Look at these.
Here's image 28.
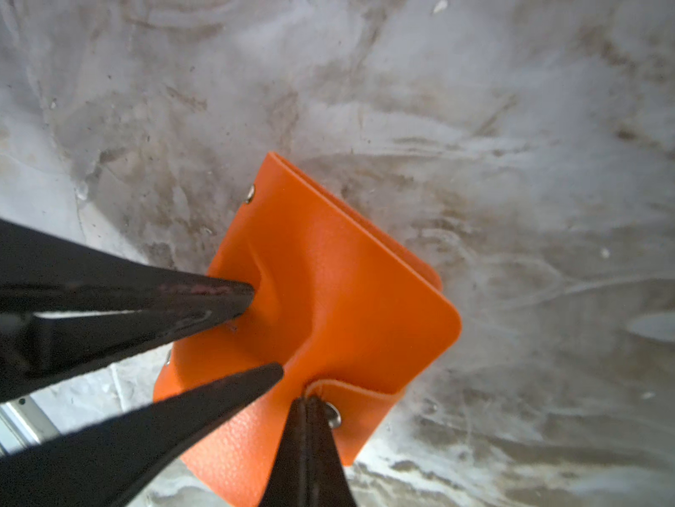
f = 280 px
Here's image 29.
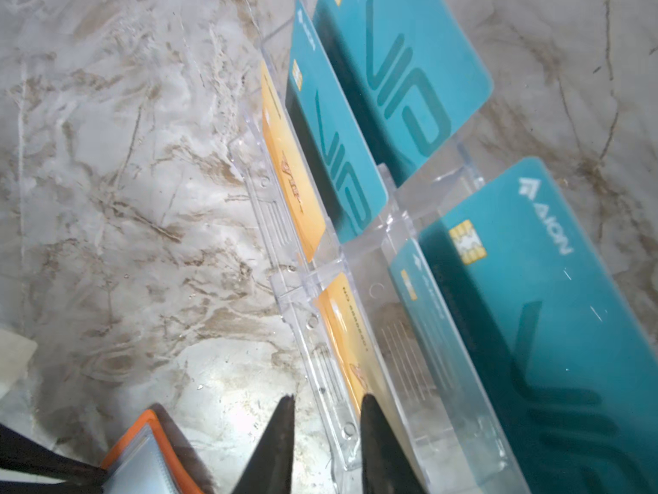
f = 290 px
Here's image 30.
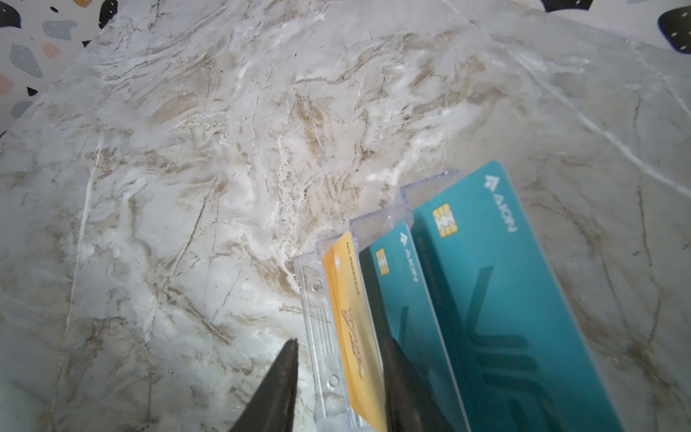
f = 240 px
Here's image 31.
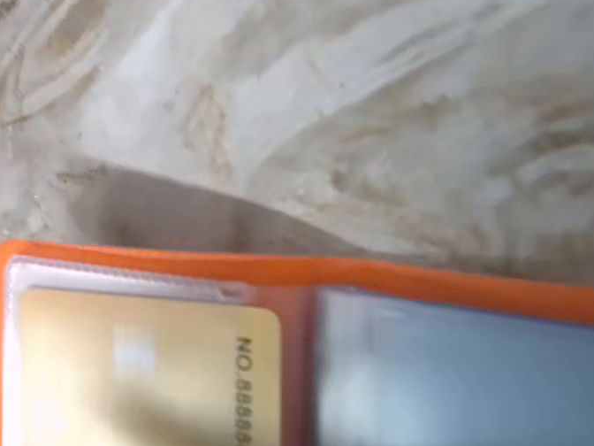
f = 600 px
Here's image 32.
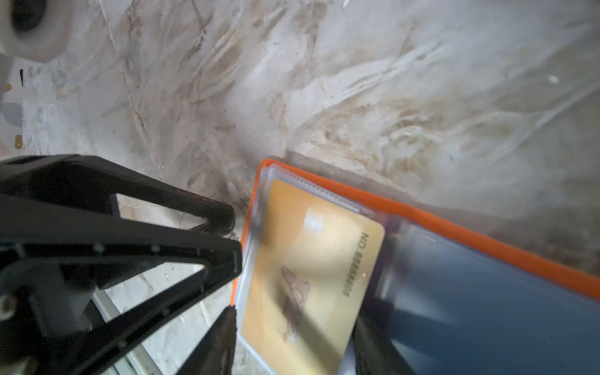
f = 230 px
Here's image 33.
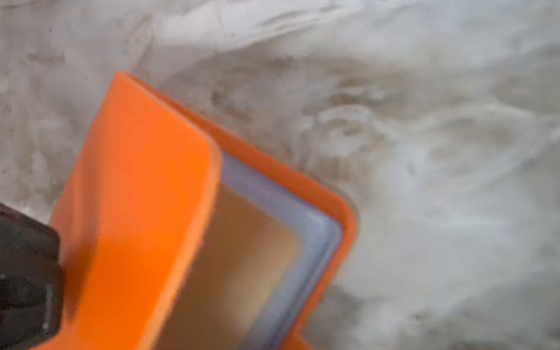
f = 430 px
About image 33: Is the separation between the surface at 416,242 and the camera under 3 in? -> no
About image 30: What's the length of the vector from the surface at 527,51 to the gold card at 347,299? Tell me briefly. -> Looks like 9.6 in.
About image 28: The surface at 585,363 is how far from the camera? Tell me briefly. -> Depth: 3.6 in.
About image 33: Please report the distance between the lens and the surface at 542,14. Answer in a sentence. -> It's roughly 3.9 in from the lens.
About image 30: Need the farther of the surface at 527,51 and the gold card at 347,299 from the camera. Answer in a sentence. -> My answer is the surface at 527,51.
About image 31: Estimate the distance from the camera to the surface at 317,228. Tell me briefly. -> Roughly 4.7 in.
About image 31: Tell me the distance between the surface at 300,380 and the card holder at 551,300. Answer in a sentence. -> My estimate is 1.5 in.
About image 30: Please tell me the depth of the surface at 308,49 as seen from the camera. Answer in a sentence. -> I'd say 10.1 in.
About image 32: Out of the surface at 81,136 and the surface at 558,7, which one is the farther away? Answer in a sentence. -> The surface at 81,136 is deeper.
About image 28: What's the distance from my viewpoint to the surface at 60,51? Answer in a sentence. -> It's 4.1 in away.
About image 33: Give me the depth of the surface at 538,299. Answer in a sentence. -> The surface at 538,299 sits about 3.7 in away.
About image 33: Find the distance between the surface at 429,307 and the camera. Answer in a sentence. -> I'd estimate 3.9 in.
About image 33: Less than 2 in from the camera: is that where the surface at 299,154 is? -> no
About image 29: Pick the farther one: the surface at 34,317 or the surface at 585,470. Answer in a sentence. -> The surface at 34,317 is the more distant one.
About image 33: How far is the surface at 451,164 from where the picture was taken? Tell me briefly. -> 4.0 in, roughly.
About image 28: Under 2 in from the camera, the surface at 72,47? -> no
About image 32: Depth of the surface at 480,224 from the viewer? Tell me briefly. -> Looks like 3.1 in.
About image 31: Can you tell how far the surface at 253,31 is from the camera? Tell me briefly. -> About 4.8 in from the camera.
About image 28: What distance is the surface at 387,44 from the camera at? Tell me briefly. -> Estimated at 3.3 in.
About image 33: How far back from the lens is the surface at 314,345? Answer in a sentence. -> That's 4.1 in.
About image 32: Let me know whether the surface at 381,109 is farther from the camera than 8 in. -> no
